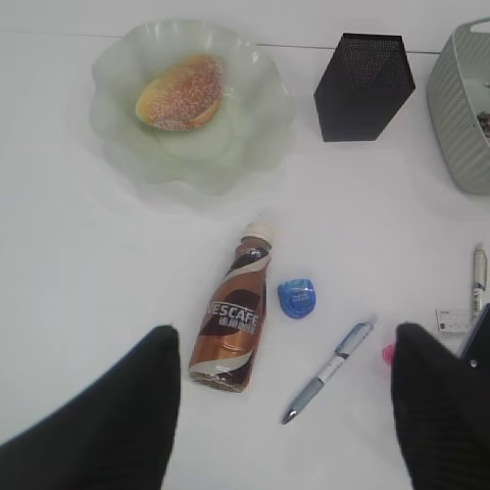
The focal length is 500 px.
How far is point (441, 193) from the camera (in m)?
0.630
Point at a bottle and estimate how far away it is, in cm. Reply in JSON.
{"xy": [231, 329], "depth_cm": 45.5}
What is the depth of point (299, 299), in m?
0.518
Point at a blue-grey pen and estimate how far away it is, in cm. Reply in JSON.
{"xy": [362, 329], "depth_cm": 53.5}
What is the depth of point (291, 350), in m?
0.518
